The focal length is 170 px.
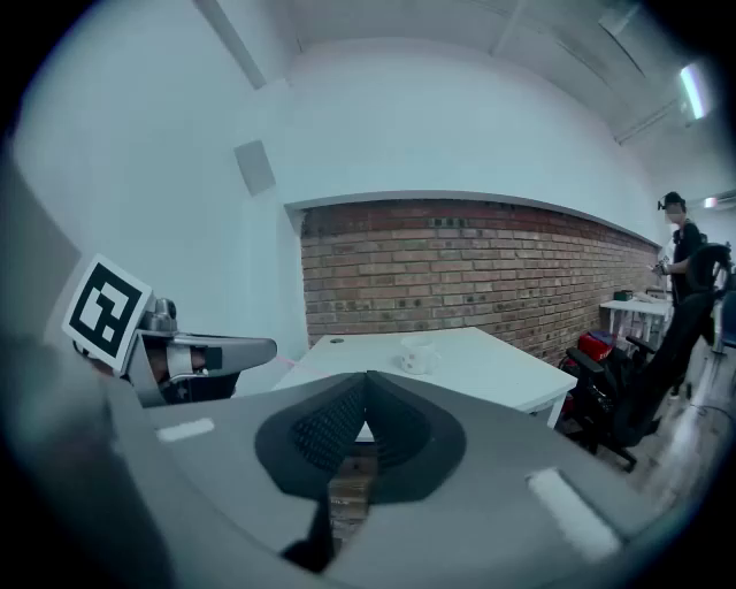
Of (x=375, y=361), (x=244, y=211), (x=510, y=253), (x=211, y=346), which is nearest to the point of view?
(x=211, y=346)

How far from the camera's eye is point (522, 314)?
0.824 meters

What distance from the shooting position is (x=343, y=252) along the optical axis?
87.2 cm

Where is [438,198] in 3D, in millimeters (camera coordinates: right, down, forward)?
(353, -471, 772)

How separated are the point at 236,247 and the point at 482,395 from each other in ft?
3.221

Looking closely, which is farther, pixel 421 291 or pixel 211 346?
pixel 421 291

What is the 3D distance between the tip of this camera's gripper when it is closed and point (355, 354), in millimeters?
568

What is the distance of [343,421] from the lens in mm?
80

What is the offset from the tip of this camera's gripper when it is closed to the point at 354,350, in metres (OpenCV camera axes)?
(-0.047, 0.183, 0.581)

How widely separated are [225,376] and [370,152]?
0.941m

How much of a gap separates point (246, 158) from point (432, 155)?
0.855m

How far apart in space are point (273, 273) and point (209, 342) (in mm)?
646

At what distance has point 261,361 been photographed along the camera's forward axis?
6.02 inches

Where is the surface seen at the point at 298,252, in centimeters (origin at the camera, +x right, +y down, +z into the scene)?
(-36.5, -21.0, 86.2)

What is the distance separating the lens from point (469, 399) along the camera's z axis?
0.066m

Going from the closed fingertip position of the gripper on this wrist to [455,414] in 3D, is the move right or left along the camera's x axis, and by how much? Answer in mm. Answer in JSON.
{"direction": "right", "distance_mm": 42}

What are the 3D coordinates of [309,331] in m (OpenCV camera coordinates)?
(-0.314, 0.213, 0.900)

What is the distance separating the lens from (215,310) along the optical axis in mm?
518

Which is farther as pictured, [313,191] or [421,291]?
[421,291]

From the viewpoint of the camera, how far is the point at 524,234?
80.1cm

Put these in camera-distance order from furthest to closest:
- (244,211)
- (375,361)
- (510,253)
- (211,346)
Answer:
(510,253) > (244,211) > (375,361) > (211,346)

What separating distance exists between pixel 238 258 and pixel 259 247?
101 mm

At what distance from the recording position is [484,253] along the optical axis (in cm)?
82.7

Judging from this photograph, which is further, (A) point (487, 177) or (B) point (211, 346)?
(A) point (487, 177)

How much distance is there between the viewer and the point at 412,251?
851 millimetres

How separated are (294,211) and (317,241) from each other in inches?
7.96

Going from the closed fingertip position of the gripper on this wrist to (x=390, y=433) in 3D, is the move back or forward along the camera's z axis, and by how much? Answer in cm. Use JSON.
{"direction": "back", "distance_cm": 2.8}
